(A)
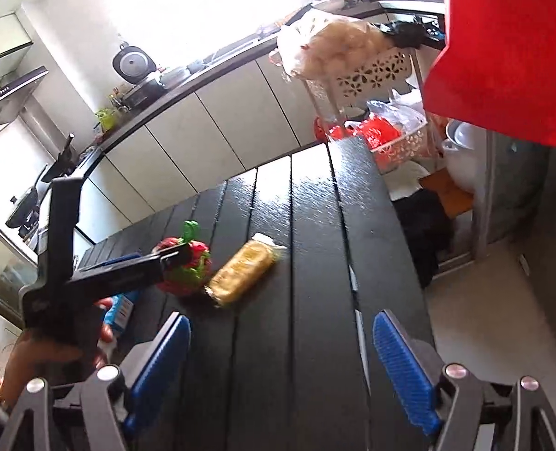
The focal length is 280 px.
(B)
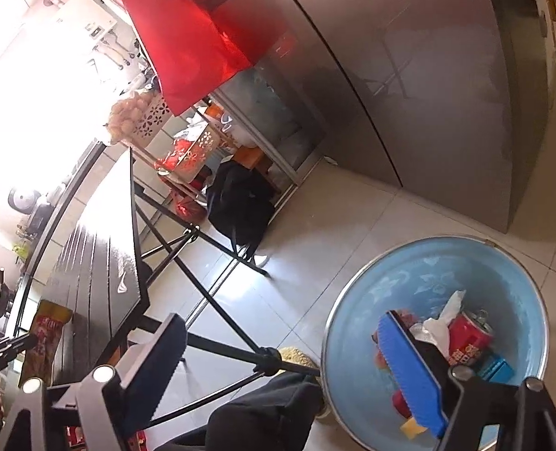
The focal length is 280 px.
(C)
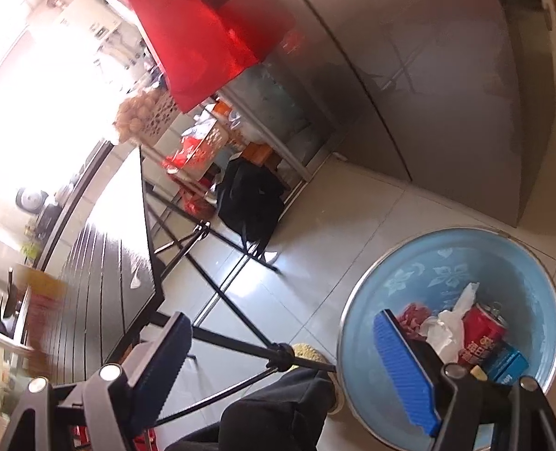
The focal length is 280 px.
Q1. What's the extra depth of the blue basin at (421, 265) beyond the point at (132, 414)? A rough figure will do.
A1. 10 inches

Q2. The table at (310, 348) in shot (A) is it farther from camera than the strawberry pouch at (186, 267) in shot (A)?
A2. no

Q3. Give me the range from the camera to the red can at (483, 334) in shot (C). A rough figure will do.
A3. 9 inches

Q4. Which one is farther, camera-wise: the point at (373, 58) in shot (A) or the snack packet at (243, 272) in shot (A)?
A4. the point at (373, 58) in shot (A)

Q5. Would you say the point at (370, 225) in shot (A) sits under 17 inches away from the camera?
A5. yes

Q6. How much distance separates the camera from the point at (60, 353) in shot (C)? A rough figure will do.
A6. 15 inches

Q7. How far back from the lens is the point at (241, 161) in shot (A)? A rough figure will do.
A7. 71 inches

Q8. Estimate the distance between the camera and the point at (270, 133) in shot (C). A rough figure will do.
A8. 44 inches

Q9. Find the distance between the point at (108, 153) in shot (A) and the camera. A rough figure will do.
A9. 65 inches

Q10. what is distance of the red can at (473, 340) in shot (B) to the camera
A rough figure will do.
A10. 10 inches

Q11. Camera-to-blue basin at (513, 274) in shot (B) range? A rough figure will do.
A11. 8 inches

